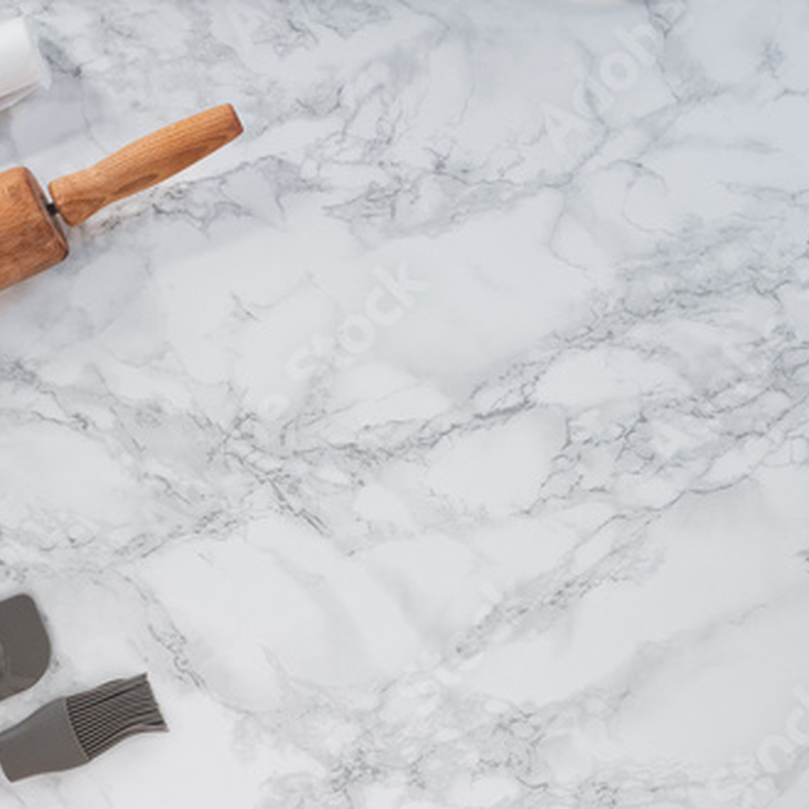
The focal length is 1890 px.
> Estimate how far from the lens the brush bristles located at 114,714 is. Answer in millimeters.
1016
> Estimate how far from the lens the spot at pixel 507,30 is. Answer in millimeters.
1028
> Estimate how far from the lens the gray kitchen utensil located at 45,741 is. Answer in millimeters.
1002
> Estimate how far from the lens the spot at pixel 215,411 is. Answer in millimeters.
1021
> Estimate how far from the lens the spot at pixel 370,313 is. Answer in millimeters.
1024
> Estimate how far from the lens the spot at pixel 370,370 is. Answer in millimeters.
1025
